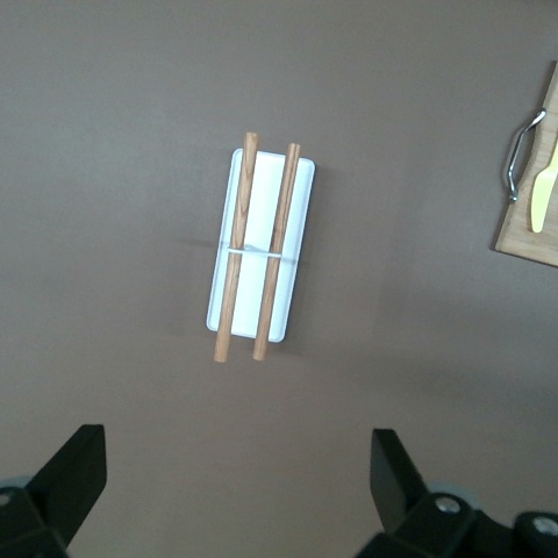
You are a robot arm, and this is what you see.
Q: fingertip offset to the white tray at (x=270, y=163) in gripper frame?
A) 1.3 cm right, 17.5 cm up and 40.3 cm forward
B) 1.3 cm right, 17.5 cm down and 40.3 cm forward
A

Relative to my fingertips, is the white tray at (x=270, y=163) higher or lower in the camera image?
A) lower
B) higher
B

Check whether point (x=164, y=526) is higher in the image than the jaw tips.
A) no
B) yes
A

